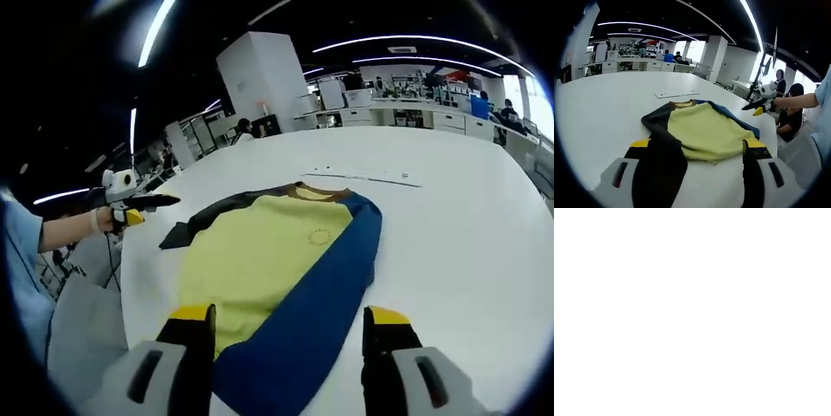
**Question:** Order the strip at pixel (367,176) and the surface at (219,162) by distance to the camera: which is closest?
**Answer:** strip at pixel (367,176)

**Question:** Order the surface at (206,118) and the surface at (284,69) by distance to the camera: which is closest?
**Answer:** surface at (284,69)

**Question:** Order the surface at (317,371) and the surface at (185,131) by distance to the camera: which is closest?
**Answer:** surface at (317,371)

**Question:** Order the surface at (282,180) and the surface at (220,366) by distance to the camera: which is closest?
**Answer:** surface at (220,366)

